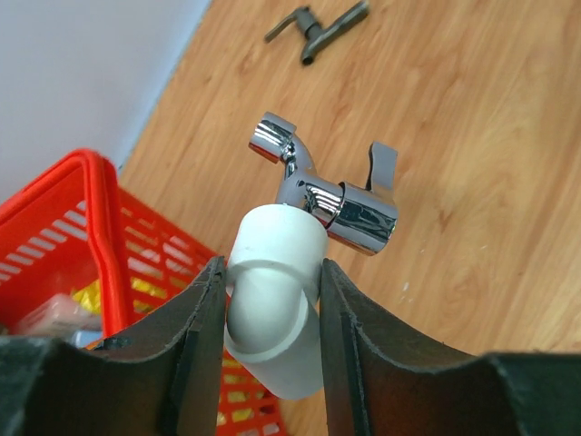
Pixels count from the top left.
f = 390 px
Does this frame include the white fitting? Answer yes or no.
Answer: yes
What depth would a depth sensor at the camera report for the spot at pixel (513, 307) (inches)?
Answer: about 13.2 in
